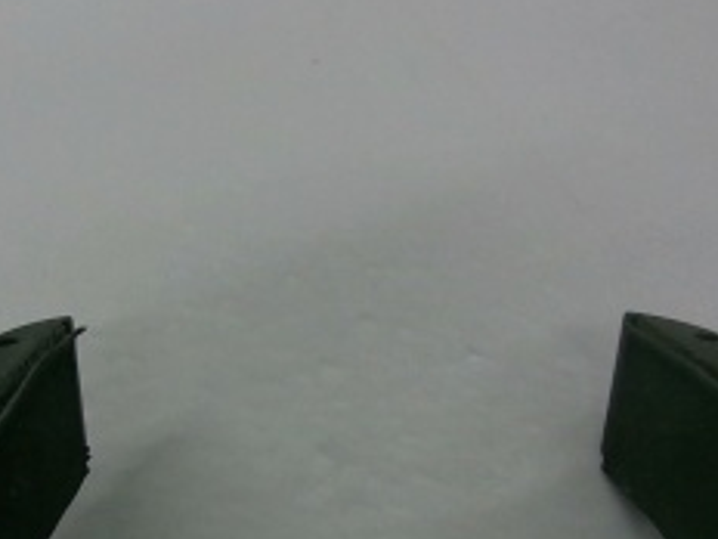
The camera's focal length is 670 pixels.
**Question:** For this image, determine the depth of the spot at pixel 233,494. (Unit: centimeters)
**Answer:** approximately 10.1 cm

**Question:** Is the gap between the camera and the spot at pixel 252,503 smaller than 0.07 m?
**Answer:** no

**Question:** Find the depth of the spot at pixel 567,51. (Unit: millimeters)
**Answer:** approximately 159 mm

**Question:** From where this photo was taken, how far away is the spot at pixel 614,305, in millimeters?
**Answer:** approximately 120 mm

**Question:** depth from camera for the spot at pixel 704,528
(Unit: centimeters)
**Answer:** approximately 7.5 cm

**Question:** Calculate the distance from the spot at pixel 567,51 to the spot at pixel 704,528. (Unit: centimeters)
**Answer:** approximately 11.4 cm

